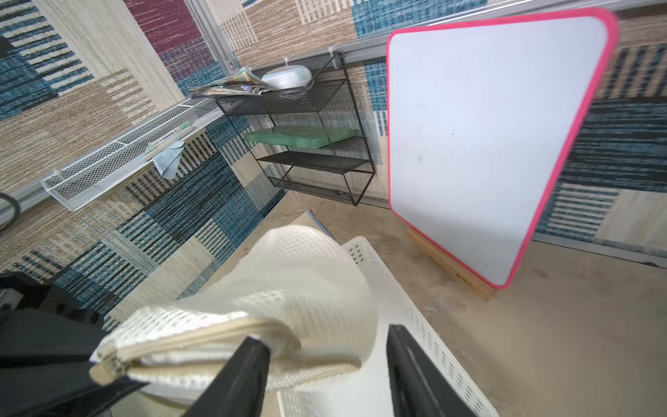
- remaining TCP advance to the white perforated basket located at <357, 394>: 16.0 cm.
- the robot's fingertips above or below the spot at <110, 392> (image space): Above.
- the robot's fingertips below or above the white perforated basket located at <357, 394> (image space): Above.
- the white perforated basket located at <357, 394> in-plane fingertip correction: Right by 4.6 cm, down by 35.5 cm.
